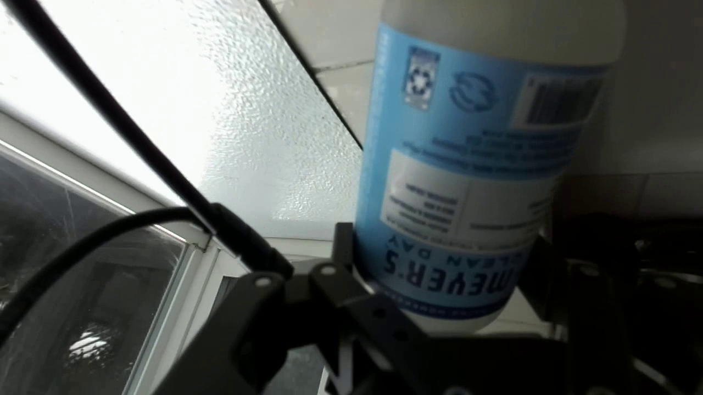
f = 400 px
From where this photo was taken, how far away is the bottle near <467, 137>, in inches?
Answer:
About 4 in.
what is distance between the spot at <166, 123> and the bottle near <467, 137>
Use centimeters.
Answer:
It's about 28 cm.
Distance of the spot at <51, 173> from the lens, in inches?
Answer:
16 in from the camera.
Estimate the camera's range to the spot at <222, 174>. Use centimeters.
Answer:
It's roughly 38 cm from the lens.
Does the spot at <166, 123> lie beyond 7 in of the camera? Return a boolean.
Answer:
True
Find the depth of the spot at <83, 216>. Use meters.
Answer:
Estimated at 0.45 m.
